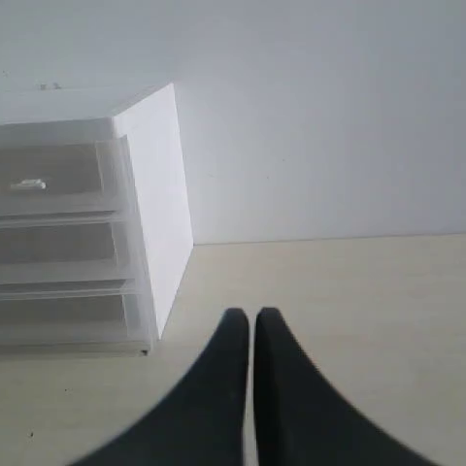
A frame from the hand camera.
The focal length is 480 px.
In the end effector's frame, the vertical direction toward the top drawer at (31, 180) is down.
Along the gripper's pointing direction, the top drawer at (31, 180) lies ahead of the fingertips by 314 millimeters.
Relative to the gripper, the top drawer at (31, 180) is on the left.
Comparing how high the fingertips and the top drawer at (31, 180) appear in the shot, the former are lower.
